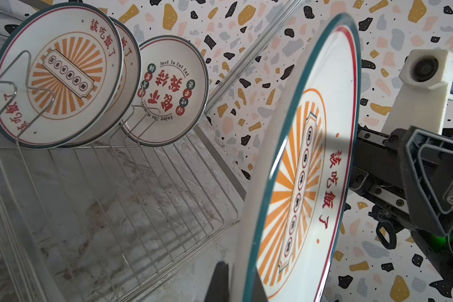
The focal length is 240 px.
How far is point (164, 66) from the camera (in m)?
0.436
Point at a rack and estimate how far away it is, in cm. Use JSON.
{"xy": [120, 194], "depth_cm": 35.7}
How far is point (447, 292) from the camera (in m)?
0.566
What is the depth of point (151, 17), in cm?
56.4
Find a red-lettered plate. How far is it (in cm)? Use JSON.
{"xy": [167, 92], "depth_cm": 43.4}
